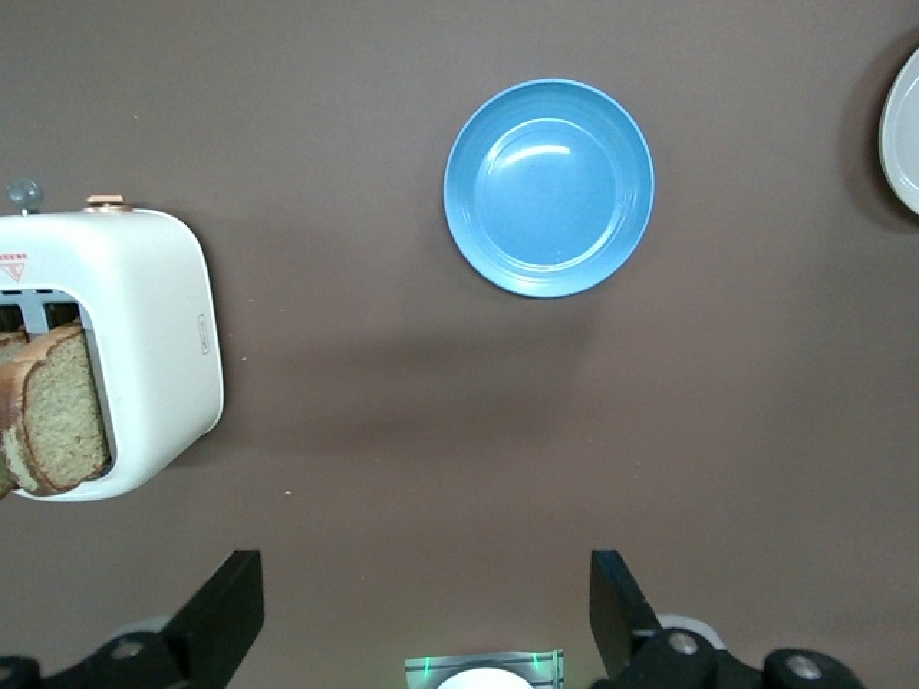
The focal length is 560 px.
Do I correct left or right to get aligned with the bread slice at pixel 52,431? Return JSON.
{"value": "left"}
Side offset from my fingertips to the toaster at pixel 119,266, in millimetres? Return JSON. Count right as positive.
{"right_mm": -247}
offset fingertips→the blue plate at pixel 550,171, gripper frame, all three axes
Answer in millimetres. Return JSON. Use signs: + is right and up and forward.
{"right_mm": 93, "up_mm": 201, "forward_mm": 390}
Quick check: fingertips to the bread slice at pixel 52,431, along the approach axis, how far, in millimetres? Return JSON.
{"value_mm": 208}
